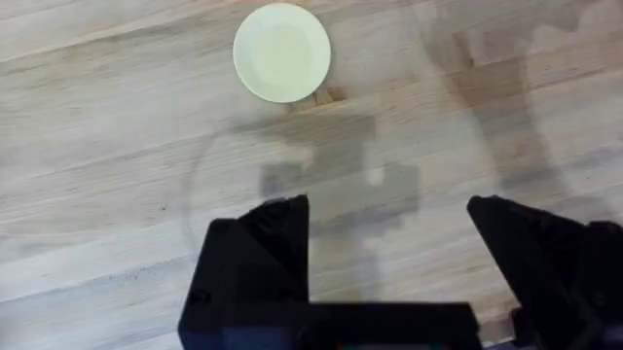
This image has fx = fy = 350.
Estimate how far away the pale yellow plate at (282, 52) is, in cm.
41.8
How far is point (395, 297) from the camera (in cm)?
45.9
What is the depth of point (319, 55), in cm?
42.2
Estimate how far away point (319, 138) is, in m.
0.44
